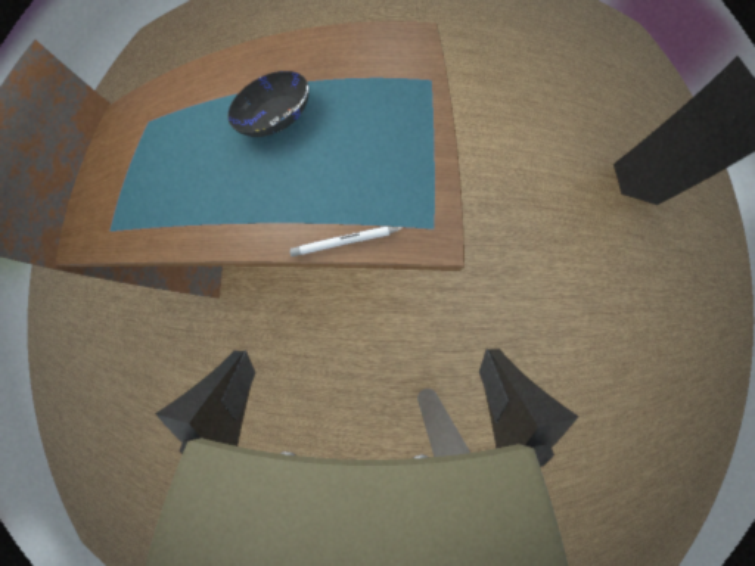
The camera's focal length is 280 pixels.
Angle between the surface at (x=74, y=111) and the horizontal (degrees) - 90 degrees
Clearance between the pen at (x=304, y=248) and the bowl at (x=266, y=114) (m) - 0.168 metres
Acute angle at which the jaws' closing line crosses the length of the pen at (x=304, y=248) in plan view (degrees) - 11 degrees
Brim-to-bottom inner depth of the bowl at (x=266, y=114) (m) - 0.038 metres
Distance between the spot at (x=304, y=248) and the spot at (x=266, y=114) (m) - 0.244 metres
